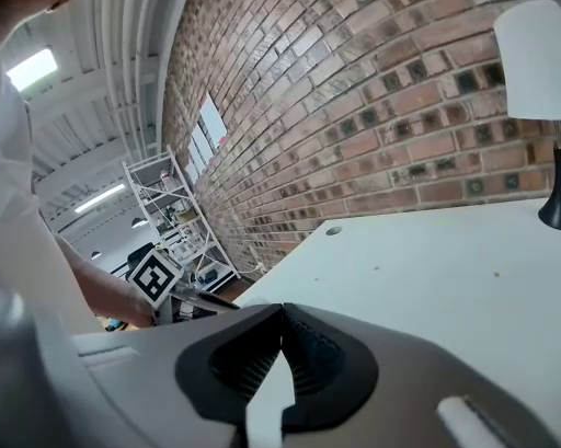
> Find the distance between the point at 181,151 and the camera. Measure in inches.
around 62.6 in
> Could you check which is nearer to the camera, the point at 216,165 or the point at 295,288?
the point at 295,288
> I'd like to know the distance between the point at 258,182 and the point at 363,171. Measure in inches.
around 22.1 in
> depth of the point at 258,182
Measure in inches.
around 34.4 in
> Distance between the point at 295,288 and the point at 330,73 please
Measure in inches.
around 23.0 in
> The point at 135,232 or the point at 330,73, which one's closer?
the point at 330,73
